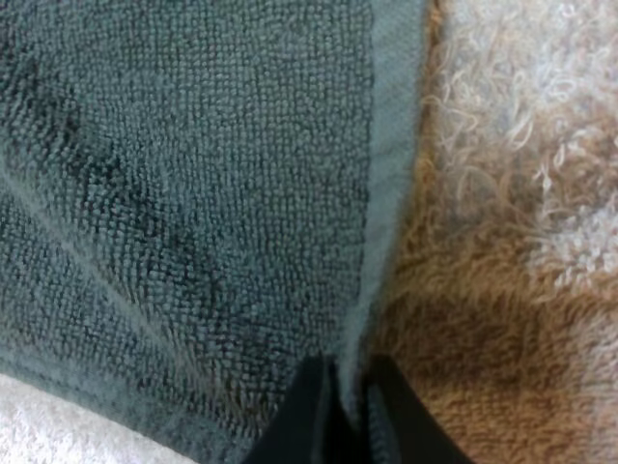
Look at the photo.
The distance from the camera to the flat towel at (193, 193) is 0.138 meters.
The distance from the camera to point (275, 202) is 0.132 meters.
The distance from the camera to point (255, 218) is 0.134 meters.
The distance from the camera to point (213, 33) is 0.134 meters.
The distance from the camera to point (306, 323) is 0.132 meters.
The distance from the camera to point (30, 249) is 0.150 meters.
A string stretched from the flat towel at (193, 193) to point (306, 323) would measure 0.040 meters.
